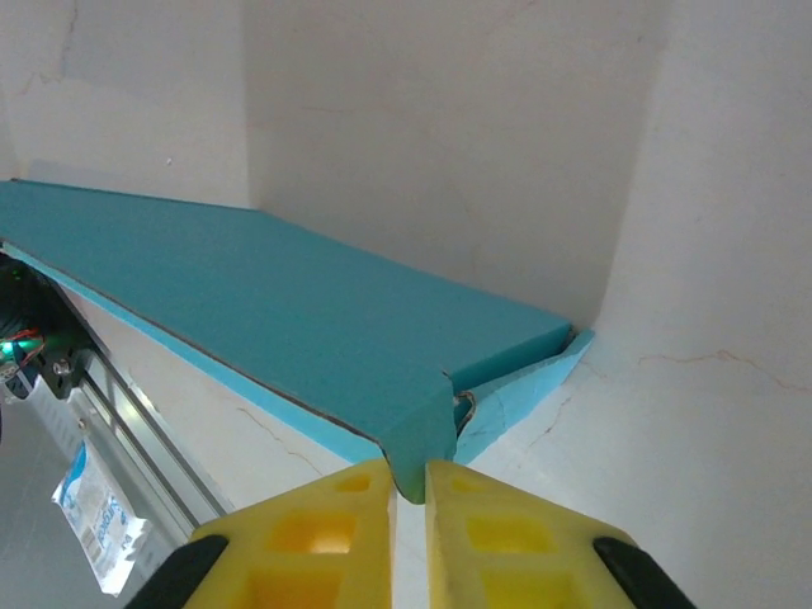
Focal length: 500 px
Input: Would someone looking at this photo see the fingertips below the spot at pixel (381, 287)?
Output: Yes.
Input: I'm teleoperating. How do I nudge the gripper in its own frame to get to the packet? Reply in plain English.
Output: 0.264 m left, 0.272 m down and 0.213 m forward to get there.
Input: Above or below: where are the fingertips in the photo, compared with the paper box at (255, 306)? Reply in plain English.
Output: In the photo, the fingertips are below the paper box at (255, 306).
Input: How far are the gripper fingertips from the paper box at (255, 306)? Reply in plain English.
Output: Distance is 0.081 m.
